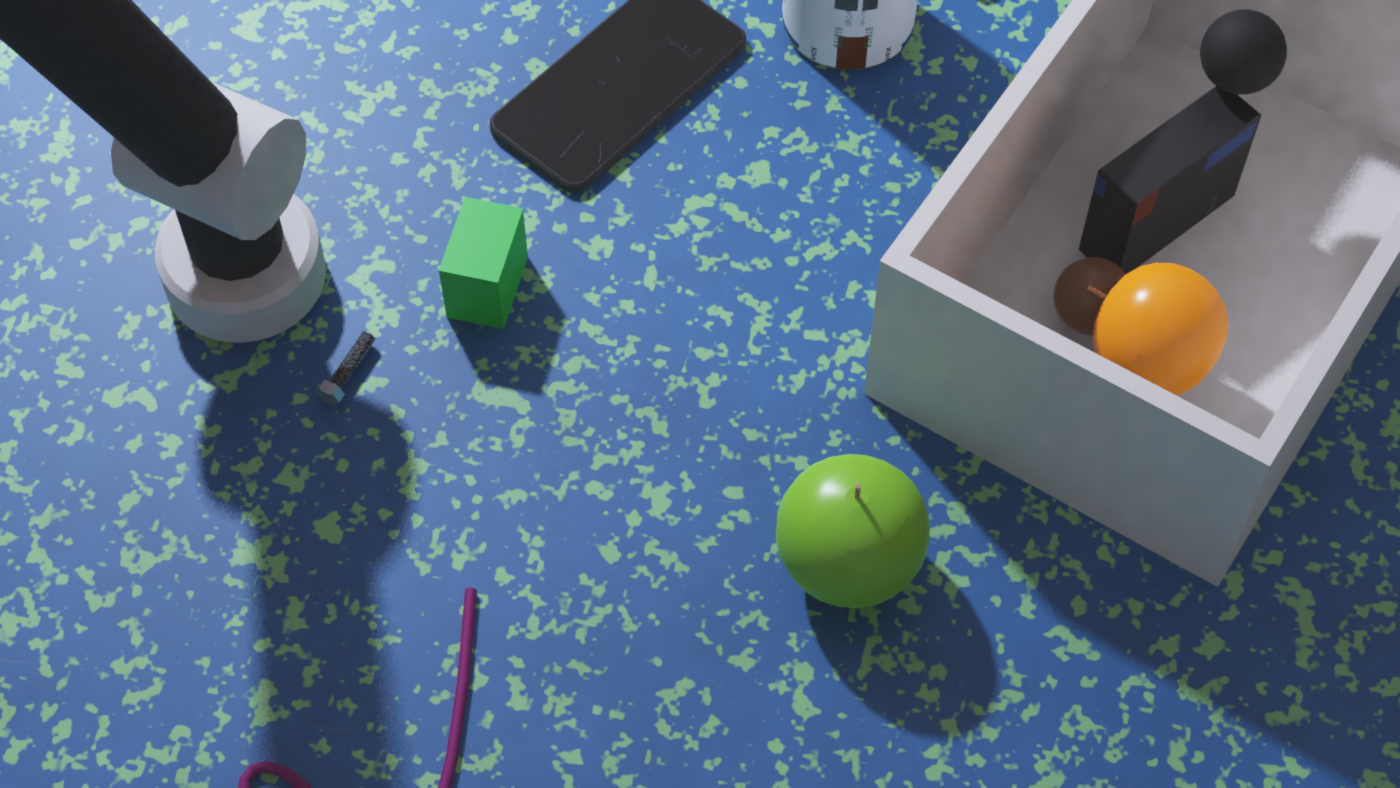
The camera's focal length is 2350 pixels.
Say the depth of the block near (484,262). 1184 millimetres
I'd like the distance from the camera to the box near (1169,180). 1174 millimetres
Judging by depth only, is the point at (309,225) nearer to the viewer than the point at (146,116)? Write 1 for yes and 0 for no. 0
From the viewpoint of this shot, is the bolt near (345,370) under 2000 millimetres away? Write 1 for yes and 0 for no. 1
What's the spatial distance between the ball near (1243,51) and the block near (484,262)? 393 millimetres
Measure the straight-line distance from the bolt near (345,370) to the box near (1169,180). 425 millimetres
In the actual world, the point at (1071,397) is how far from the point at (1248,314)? 177 millimetres
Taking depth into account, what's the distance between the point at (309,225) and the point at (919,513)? 351 millimetres
